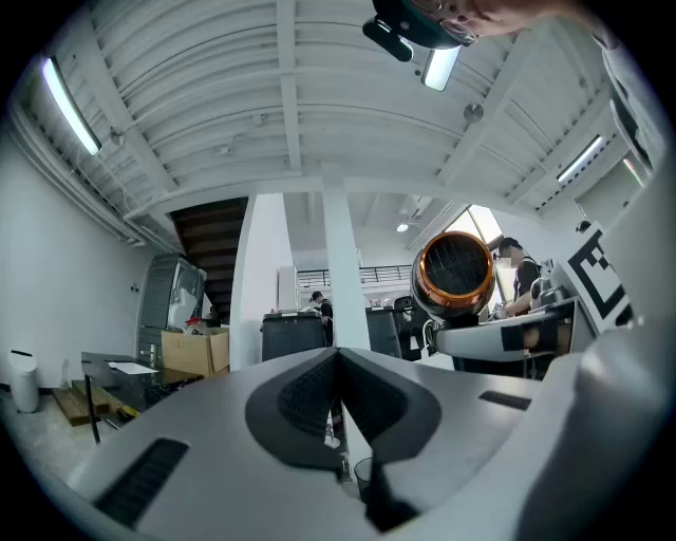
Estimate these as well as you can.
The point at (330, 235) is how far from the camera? about 1.26 m
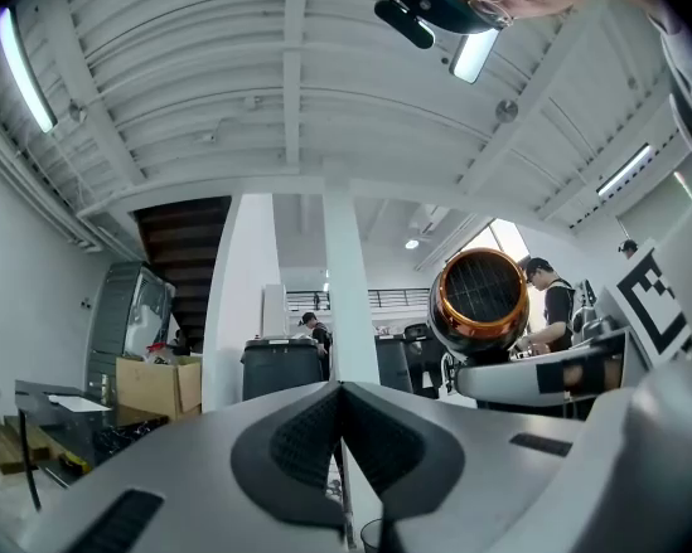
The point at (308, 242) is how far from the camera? about 6.23 m
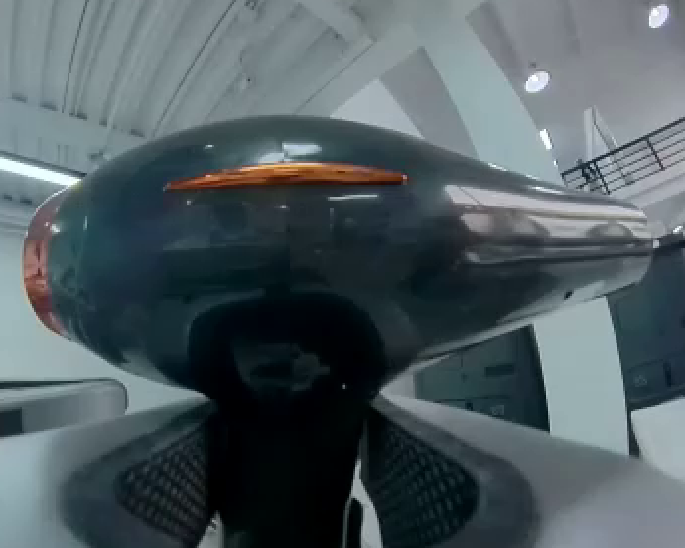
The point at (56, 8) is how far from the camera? about 0.77 m
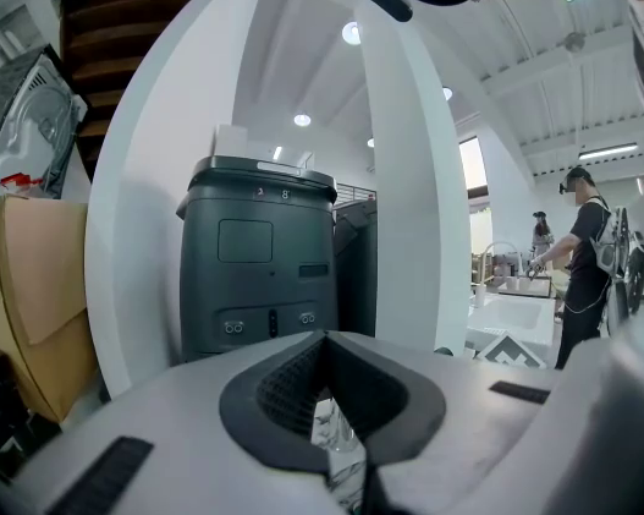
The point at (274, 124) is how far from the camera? about 4.64 m
